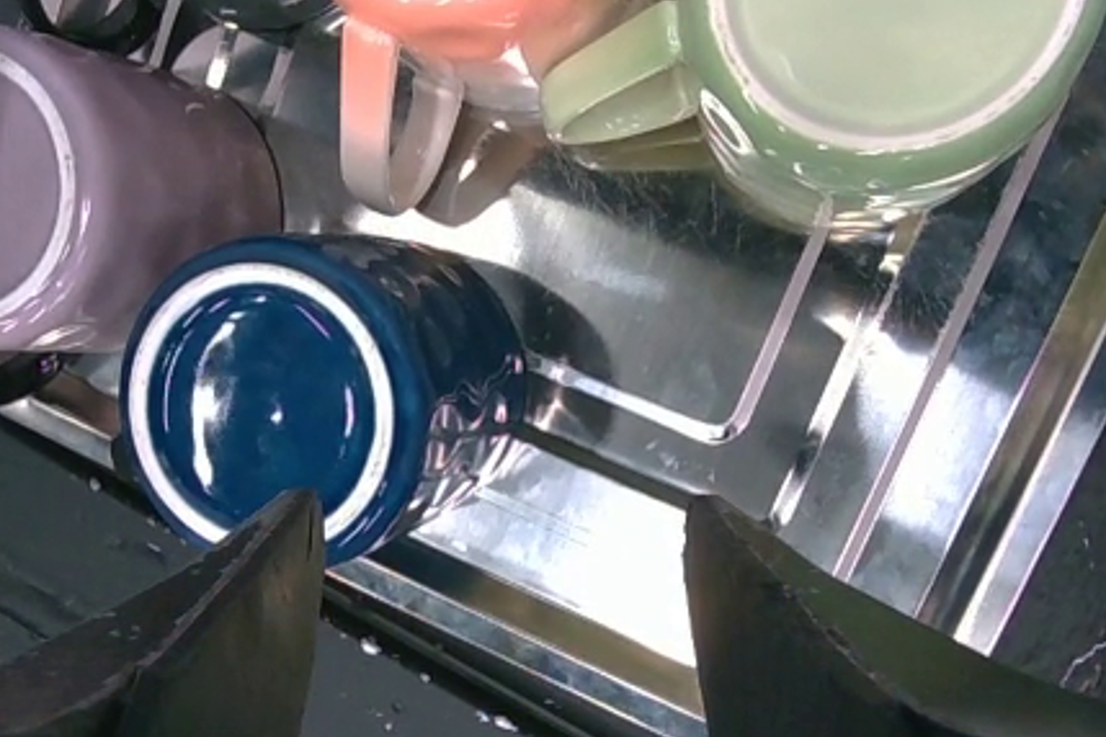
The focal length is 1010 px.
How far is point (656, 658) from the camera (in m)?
0.305
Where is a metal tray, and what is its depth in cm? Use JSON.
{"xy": [901, 395], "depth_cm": 28.4}
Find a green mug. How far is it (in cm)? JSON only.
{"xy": [882, 16], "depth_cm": 19.4}
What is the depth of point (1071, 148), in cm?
26.8
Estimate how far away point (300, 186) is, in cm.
32.3
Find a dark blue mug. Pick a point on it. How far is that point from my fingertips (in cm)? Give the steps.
Where the fingertips would meet: pixel (501, 519), depth ≈ 14.9 cm
Dark blue mug: pixel (351, 369), depth ≈ 23.1 cm
Ahead = object depth - fingertip depth = 23.1 - 14.9 = 8.2 cm
Right of the fingertips ≈ -3.5 cm
Down from the fingertips ≈ -2.3 cm
Straight-line distance = √(ahead² + right² + down²) = √(8.2² + (-3.5)² + (-2.3)²) = 9.2 cm
